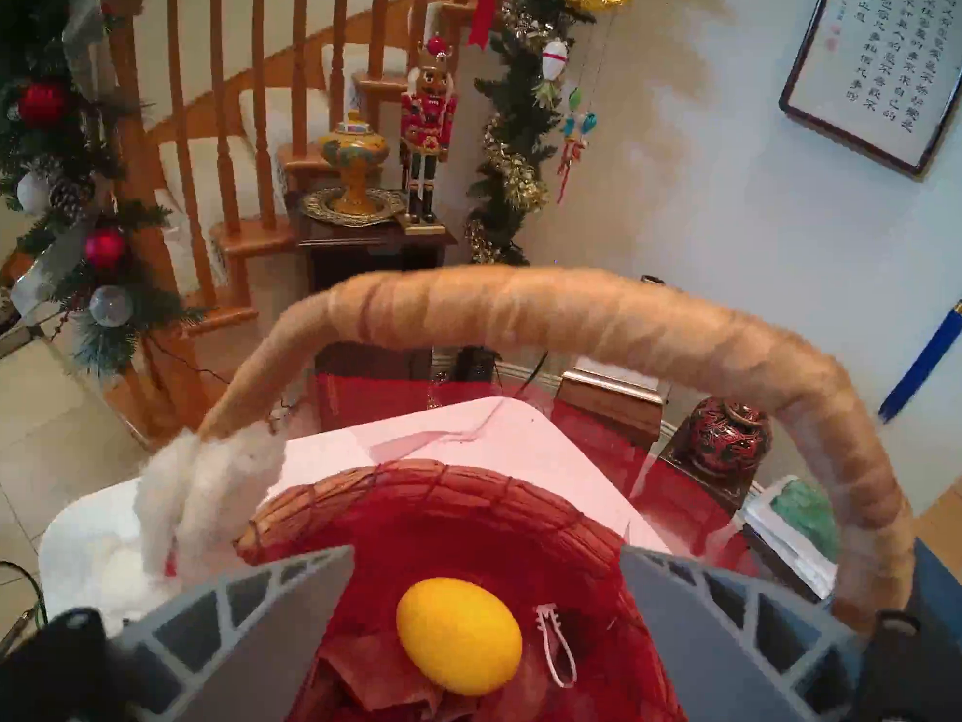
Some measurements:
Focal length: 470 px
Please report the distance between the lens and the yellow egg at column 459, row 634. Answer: Approx. 6.8 inches.
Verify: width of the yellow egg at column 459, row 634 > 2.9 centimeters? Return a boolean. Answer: True
